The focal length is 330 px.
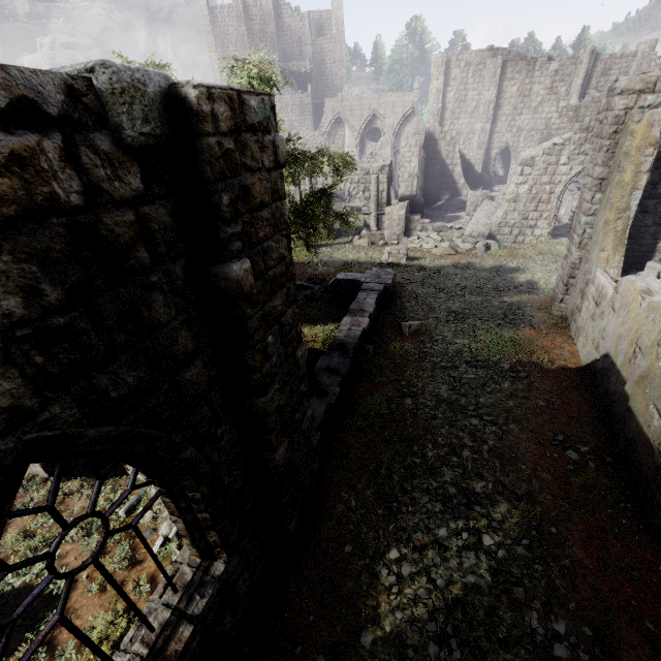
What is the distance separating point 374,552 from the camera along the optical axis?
5.66 meters

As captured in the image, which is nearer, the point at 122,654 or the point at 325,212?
the point at 122,654

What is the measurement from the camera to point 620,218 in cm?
980

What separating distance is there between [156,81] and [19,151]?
1.13 meters

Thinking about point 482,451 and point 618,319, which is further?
point 618,319

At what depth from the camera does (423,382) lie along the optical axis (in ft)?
31.4

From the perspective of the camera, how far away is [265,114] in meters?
3.32

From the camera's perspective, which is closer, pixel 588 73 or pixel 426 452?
pixel 426 452

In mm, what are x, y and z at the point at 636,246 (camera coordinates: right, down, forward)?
(10105, -2778, 10906)

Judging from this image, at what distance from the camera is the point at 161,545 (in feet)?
19.3

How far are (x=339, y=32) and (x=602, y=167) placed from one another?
54447mm

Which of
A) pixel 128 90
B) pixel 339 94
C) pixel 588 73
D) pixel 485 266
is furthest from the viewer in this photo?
pixel 339 94

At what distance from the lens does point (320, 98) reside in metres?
52.6

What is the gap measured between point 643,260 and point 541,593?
1135 cm

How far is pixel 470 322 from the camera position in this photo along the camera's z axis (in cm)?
1247

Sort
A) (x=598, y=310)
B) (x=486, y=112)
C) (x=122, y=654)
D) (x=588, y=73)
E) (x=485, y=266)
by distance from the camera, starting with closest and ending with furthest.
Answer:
1. (x=122, y=654)
2. (x=598, y=310)
3. (x=485, y=266)
4. (x=486, y=112)
5. (x=588, y=73)

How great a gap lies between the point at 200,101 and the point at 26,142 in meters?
1.20

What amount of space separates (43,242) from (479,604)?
6751mm

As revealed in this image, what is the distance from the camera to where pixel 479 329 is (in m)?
11.9

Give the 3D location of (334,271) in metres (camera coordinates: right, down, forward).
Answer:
(0.20, -3.36, 18.70)

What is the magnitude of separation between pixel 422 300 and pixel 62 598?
13.6 meters

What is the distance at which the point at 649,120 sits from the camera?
350 inches

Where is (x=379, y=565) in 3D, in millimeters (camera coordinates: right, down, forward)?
(814, 3896, 5480)
